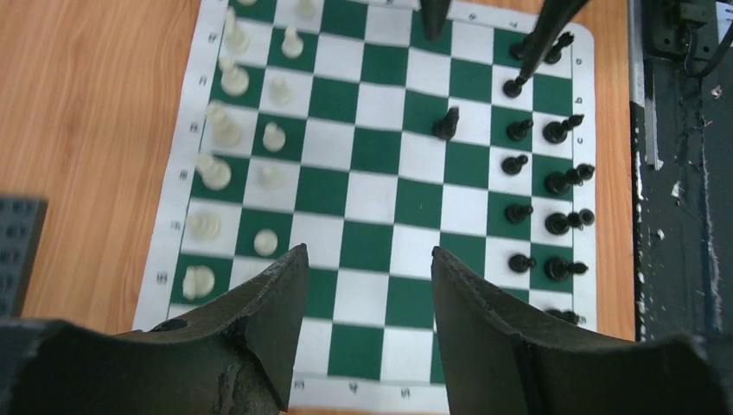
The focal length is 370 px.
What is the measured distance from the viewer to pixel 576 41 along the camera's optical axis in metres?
0.334

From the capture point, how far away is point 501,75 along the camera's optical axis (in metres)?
0.317

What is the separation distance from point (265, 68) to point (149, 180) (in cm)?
11.9

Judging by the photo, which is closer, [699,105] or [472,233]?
[472,233]

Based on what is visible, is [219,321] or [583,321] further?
[583,321]

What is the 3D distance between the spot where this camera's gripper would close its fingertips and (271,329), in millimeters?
62

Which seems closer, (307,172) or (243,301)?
(243,301)

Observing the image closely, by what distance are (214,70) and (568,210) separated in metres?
0.300

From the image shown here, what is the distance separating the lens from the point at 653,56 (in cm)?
34.5

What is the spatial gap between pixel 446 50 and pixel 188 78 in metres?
0.207

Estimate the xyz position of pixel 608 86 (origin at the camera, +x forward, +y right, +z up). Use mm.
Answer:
(332, 212, 112)

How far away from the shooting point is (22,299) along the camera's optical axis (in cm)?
23.9

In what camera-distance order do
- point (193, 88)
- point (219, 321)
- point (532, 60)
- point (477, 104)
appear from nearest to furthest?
point (219, 321)
point (532, 60)
point (193, 88)
point (477, 104)

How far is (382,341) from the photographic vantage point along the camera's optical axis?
0.870 ft

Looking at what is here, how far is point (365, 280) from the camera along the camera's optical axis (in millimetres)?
271

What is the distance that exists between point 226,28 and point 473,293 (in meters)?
0.290

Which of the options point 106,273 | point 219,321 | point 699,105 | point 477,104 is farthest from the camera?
point 699,105

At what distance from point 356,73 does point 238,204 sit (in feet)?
0.454

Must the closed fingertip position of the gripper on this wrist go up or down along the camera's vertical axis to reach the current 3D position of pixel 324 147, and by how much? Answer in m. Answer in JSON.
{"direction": "up", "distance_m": 0.066}

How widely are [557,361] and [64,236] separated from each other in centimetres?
30.8

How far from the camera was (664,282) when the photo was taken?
1.003ft

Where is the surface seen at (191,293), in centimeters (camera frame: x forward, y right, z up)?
(25.0, -12.3, -5.5)

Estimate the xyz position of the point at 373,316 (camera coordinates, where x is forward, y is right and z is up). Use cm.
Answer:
(26.8, 0.0, -7.5)

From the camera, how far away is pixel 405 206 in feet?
0.935

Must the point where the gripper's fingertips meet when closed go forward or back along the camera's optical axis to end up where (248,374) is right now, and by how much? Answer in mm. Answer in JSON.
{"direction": "back", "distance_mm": 73}

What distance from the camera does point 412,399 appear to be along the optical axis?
261 mm

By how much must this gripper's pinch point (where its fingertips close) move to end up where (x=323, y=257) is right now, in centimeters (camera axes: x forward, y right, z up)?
(12.1, -3.4, -1.6)
